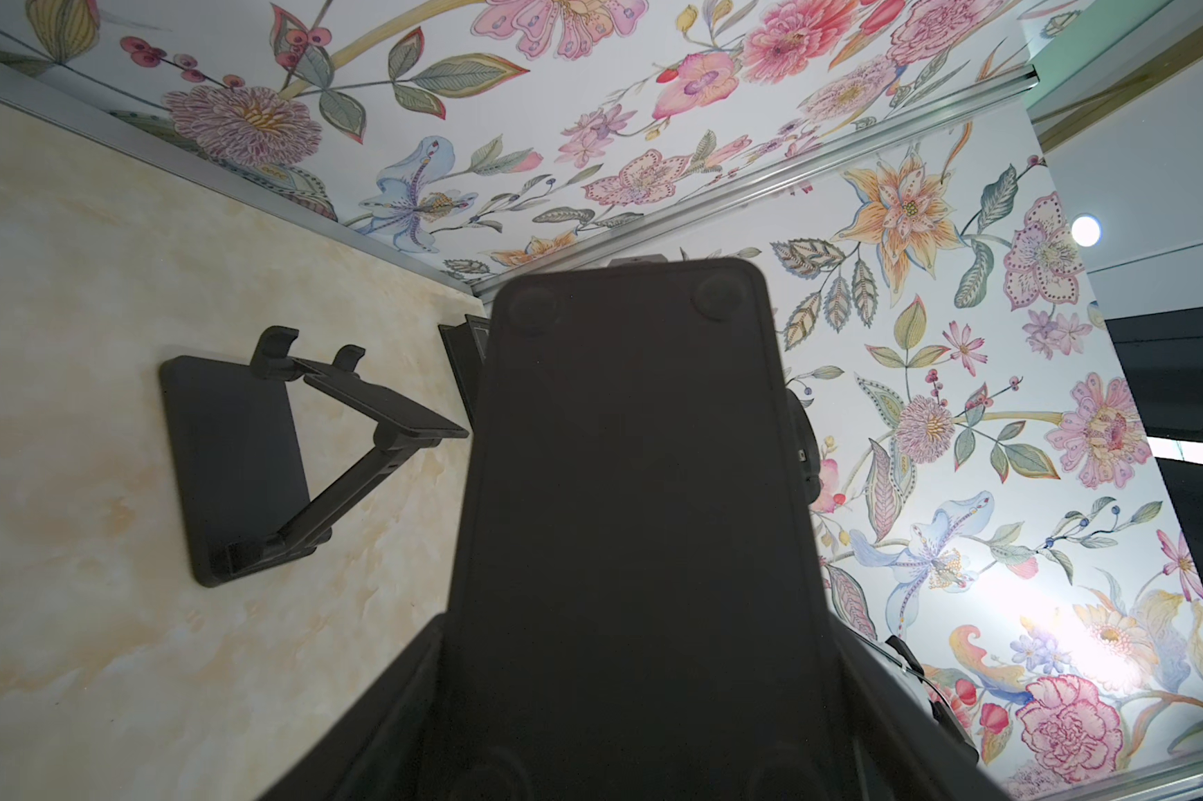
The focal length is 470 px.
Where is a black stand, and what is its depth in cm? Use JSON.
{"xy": [257, 522], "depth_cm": 26.1}
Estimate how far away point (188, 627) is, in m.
0.219
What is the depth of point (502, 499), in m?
0.083
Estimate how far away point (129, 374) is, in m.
0.229
